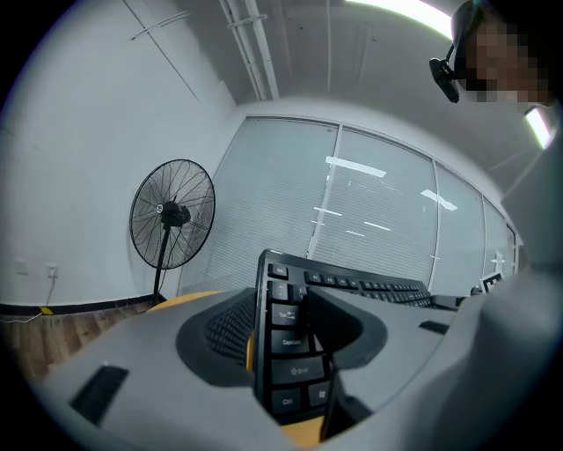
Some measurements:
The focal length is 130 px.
The camera depth at the keyboard at 287,338 is 0.077 meters.
The distance between the lens and point 295,173 is 1.121 meters.
From where the picture was taken, point 259,206 is about 1.115 meters away.
The range from the camera to point 185,134 is 0.897 meters.
Between point 195,138 and point 233,152, the one that lies farther from the camera is point 233,152.
Relative to the camera, point 289,134 sits at a depth of 1.212 meters.
